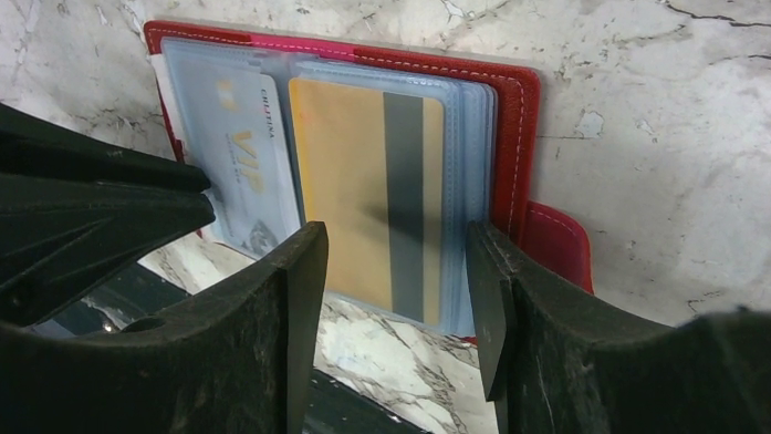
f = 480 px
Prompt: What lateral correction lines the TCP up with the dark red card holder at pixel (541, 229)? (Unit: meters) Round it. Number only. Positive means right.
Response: 0.04

